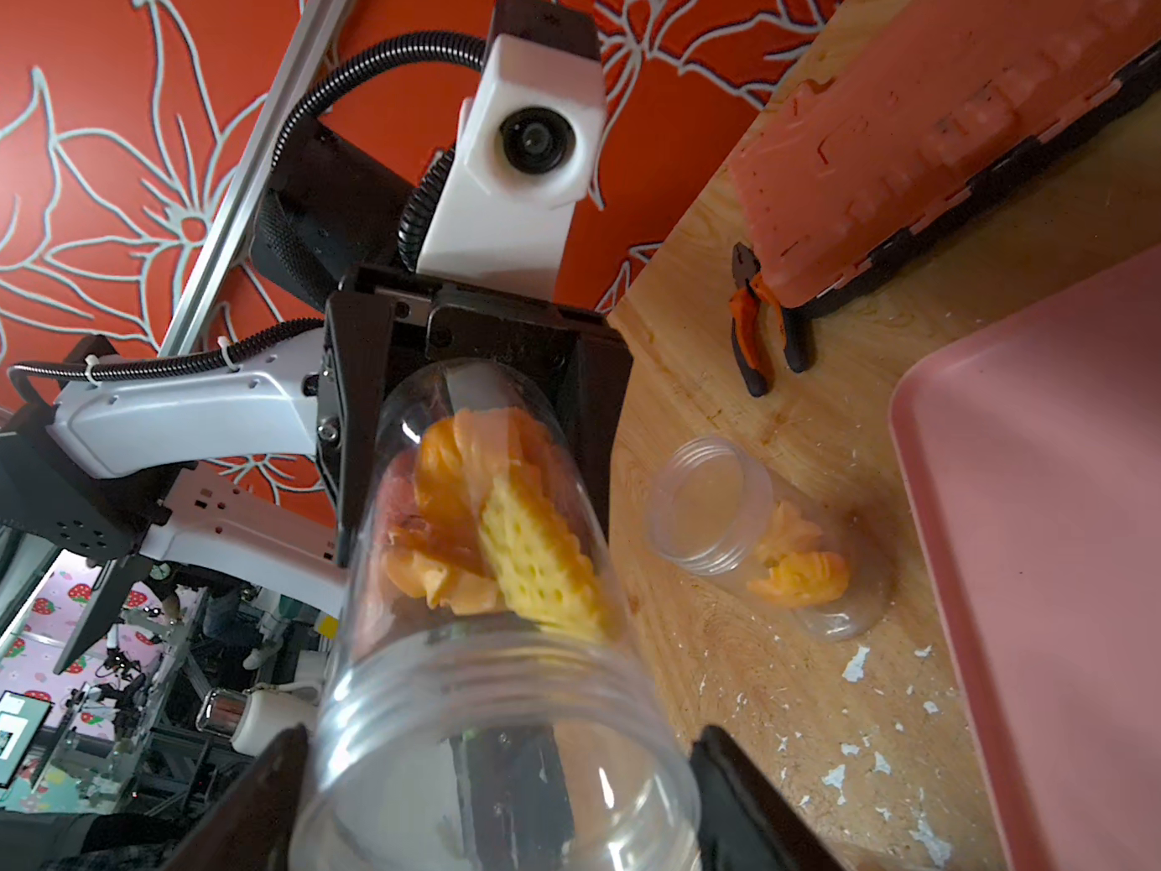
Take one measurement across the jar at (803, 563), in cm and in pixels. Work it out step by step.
Real size ~ 14.2 cm
Edge pixels: (657, 475), (883, 612)
Size in pixels = sqrt((883 - 657)**2 + (612 - 475)**2) = 264 px
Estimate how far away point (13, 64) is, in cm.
54.3
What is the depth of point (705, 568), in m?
0.27
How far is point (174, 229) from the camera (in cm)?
63.3
